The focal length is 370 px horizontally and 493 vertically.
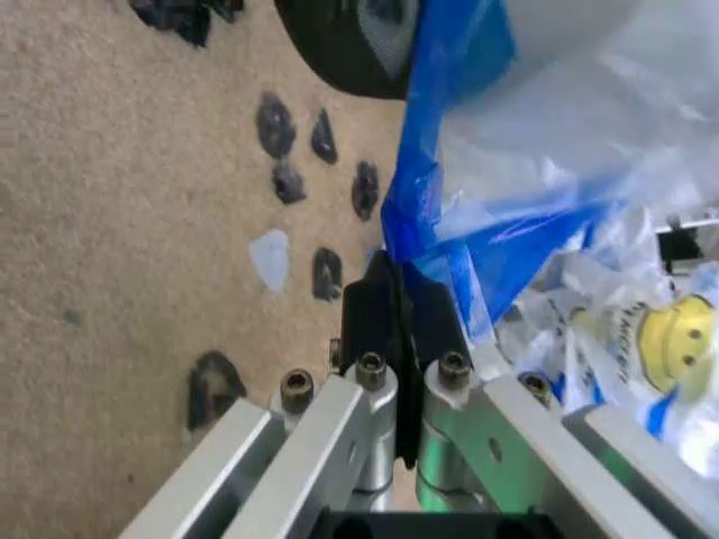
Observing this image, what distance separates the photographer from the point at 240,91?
432 millimetres

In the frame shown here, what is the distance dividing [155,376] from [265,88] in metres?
0.287

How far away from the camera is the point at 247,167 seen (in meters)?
0.431

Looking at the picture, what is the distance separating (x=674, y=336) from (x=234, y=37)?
786mm

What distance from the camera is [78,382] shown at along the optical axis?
0.288m

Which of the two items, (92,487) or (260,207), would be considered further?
(260,207)

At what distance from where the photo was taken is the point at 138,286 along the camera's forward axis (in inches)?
12.95

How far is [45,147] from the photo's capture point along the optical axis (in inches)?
11.22

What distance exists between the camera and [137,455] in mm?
317

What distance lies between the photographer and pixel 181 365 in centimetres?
35.3

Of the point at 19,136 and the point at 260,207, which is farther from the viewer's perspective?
the point at 260,207

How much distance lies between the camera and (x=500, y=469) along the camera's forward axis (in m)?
0.072

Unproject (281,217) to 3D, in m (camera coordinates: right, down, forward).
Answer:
(-0.099, -0.053, 0.465)

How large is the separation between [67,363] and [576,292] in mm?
843

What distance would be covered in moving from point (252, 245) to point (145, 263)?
4.71 inches

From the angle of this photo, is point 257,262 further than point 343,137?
No

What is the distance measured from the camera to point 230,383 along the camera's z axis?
0.392 m

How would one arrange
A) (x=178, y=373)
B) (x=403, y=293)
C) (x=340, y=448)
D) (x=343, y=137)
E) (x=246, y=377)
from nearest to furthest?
(x=340, y=448), (x=403, y=293), (x=178, y=373), (x=246, y=377), (x=343, y=137)

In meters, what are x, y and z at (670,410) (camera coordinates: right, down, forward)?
(0.498, 0.166, 0.580)

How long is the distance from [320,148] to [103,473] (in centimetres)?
38.2

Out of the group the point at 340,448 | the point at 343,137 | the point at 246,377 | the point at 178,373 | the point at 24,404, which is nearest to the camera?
the point at 340,448

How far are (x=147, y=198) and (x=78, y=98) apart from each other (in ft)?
0.258

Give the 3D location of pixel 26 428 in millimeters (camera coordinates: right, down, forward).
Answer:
(-243, 85, 263)
